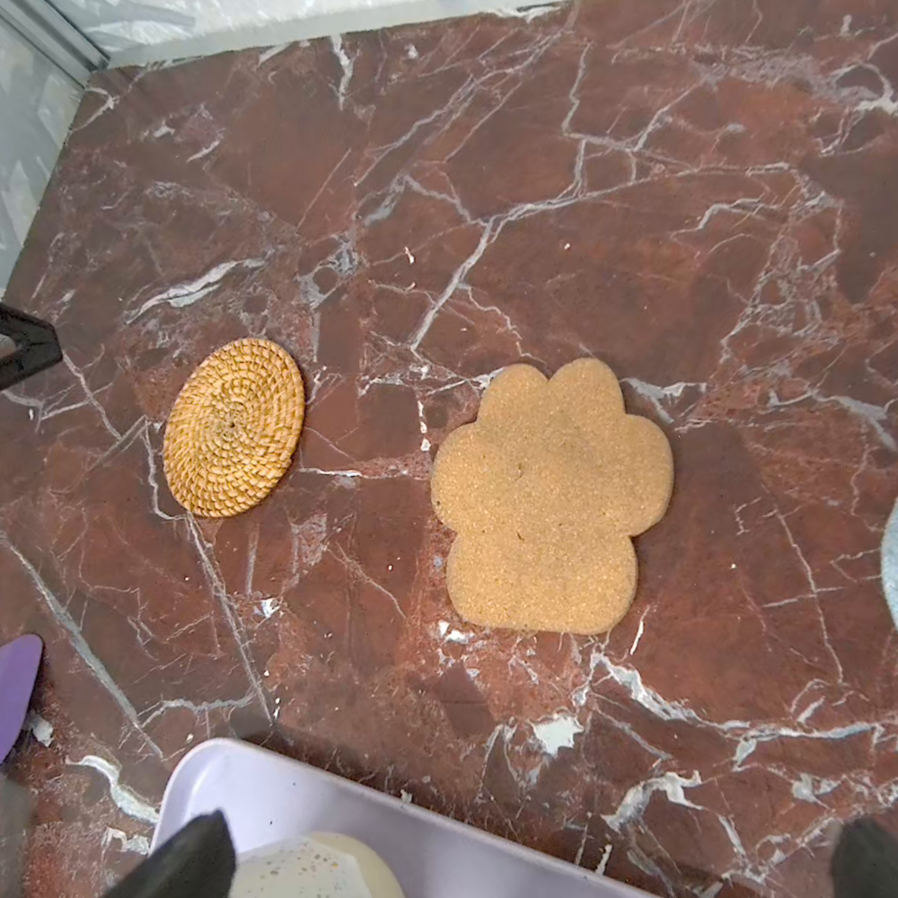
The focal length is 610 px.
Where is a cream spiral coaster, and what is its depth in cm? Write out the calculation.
Pixel: (232, 435)
Edges: (204, 516), (263, 339)
Span in the image = sqrt((263 - 204)^2 + (516 - 339)^2) = 187 px
Real span ≈ 10.6 cm
Distance = focal length * real span / span in the image = 610 * 10.6 / 187 = 34.6 cm
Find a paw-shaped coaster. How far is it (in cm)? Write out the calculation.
Pixel: (555, 473)
Edges: (541, 630), (559, 370)
Span in the image = sqrt((559 - 541)^2 + (630 - 370)^2) = 261 px
Real span ≈ 11.5 cm
Distance = focal length * real span / span in the image = 610 * 11.5 / 261 = 26.9 cm
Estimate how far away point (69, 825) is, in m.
0.349
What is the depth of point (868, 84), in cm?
27.7
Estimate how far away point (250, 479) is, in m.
0.351
